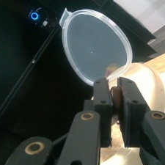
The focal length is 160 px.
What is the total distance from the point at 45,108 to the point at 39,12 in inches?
32.68

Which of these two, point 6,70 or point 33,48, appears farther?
point 33,48

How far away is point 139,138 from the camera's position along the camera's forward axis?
3.04 inches

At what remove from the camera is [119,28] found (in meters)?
0.209

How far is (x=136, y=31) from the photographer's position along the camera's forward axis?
1851 mm

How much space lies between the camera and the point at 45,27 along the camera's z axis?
4.730ft

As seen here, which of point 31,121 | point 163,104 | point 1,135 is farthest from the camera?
point 31,121

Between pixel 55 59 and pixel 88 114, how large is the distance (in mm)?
1416

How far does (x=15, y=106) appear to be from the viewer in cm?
124.7

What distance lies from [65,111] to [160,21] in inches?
59.01

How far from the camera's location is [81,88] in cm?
151.2

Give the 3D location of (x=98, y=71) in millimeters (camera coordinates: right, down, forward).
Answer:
(32, -21, 305)

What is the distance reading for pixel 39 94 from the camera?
134.4 cm

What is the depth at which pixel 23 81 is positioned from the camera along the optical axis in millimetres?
1263

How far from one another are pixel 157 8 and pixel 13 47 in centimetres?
152.0

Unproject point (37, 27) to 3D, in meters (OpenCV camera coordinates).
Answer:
(-0.386, -0.474, 1.413)

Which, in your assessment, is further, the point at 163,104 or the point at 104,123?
the point at 163,104
